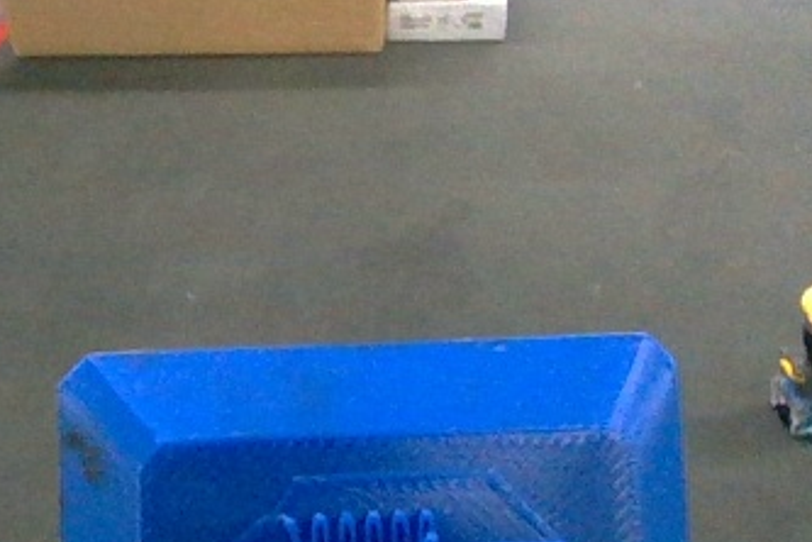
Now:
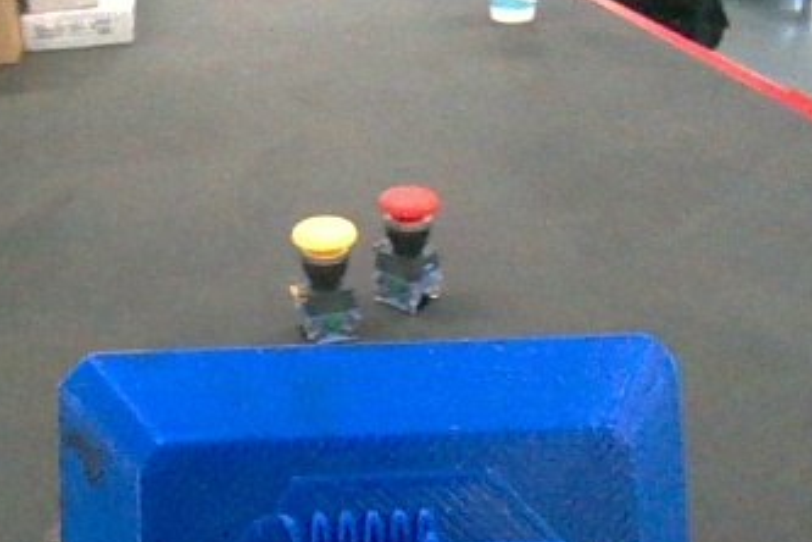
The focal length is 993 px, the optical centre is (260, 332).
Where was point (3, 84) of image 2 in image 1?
[369, 74]
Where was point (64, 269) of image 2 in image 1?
[473, 294]
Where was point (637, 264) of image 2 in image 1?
out of view
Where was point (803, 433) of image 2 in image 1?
out of view
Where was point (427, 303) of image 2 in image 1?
out of view
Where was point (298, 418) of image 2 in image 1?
on the gripper
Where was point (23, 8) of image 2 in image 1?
out of view
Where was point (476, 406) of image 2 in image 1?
on the gripper
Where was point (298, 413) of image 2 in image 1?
on the gripper
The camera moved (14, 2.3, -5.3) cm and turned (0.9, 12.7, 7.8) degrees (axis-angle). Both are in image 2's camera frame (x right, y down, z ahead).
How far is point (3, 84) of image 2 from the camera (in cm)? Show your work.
Same point in image 1: (369, 74)
Lens distortion: small
Without the rotation = (369, 74) rotated by (-0.9, -12.7, -7.8) degrees = (114, 92)
Parallax in x = 114 − 3 = 111 px
Pixels from centre = 114 − 260 = -146 px
Depth = (focal length × move right − pixels from centre × move ahead) ÷ parallax = (993 × 14 − (-146) × (-5.3)) ÷ 111 = (13902 − 773.8) ÷ 111 = 13128.2 ÷ 111 = 118.3 cm
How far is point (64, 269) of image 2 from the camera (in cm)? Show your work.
Same point in image 1: (473, 294)
Lens distortion: small
Without the rotation = (473, 294) rotated by (-0.9, -12.7, -7.8) degrees = (244, 297)
Parallax in x = 244 − 64 = 180 px
Pixels from centre = 244 − 260 = -16 px
Depth = (focal length × move right − pixels from centre × move ahead) ÷ parallax = (993 × 14 − (-16) × (-5.3)) ÷ 180 = (13902 − 84.8) ÷ 180 = 13817.2 ÷ 180 = 76.8 cm
